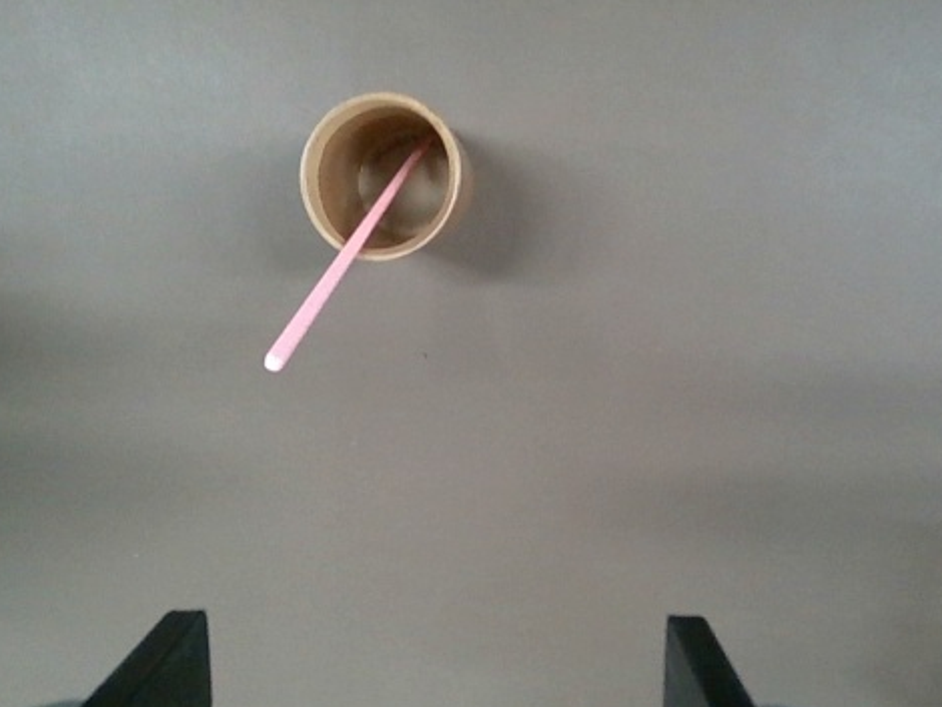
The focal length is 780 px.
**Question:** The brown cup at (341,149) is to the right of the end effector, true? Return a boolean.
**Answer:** False

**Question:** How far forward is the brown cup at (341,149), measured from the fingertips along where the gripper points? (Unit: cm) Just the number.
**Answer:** 28.2

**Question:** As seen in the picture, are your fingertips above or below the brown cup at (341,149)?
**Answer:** Below

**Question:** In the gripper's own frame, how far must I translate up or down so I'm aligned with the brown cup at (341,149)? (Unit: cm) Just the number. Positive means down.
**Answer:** -14.0

